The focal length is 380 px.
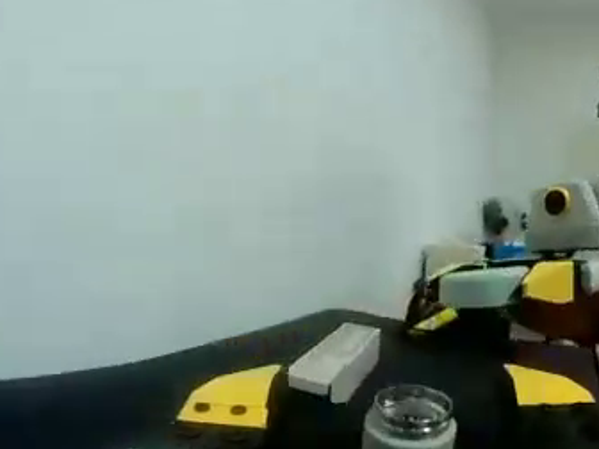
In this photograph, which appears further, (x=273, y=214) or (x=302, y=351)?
(x=273, y=214)

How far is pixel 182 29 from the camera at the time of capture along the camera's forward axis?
60.8 centimetres

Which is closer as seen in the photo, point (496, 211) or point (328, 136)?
point (328, 136)

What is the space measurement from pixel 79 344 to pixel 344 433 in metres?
0.429

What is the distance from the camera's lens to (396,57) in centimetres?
119.7

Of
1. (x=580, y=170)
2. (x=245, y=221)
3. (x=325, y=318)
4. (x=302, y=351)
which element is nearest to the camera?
(x=302, y=351)

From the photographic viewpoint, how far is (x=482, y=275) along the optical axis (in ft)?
0.612

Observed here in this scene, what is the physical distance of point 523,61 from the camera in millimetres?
2068

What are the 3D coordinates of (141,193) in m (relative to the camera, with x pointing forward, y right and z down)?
(0.599, -0.271, -0.048)

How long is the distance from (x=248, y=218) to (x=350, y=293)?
0.453 metres

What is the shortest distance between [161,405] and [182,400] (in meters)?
0.034

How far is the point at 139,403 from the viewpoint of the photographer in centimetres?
44.8

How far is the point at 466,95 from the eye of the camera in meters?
1.771

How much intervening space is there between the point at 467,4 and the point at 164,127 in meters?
1.972

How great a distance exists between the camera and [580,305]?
24.9 cm

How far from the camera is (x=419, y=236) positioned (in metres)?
1.436

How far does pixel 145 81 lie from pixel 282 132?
14.03 inches

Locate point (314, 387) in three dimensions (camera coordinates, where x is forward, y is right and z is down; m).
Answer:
(0.455, 0.012, 0.210)

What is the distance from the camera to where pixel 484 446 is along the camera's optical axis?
36.2 cm

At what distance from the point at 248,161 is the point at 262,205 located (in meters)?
0.104

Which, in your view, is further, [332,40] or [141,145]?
[332,40]

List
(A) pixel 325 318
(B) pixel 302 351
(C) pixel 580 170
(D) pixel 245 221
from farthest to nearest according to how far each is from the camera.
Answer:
1. (C) pixel 580 170
2. (A) pixel 325 318
3. (D) pixel 245 221
4. (B) pixel 302 351

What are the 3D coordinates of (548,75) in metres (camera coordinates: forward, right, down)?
(1.968, 1.624, -1.007)
